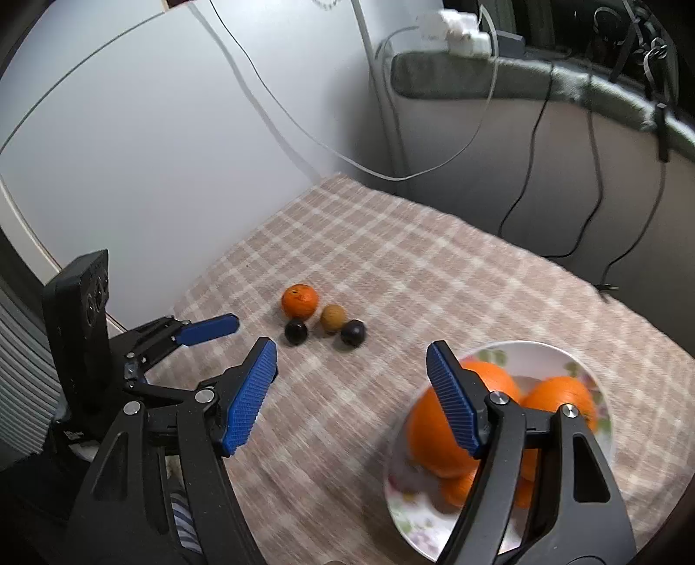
Looking at this photo, what's the depth of the point at (398, 222) in inches? Answer: 13.3 inches
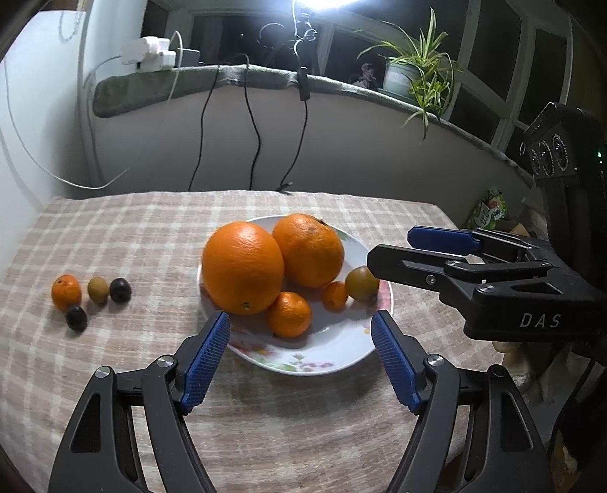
Looking at this photo, what's the depth of the point at (194, 133) in inches? Answer: 15.3 inches
